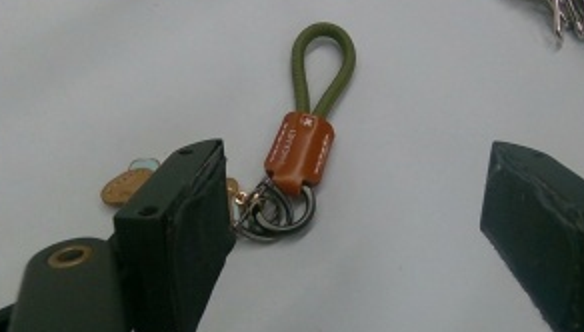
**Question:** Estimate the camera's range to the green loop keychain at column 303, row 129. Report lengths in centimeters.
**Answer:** 19.8 cm.

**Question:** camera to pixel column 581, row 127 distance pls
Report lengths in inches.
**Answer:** 8.7 in.

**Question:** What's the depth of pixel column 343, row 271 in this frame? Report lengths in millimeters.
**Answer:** 179 mm.

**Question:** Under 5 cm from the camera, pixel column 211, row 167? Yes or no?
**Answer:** No.

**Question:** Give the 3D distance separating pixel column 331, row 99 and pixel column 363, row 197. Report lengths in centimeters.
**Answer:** 5.2 cm.

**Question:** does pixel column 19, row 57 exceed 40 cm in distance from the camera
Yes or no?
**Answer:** No.

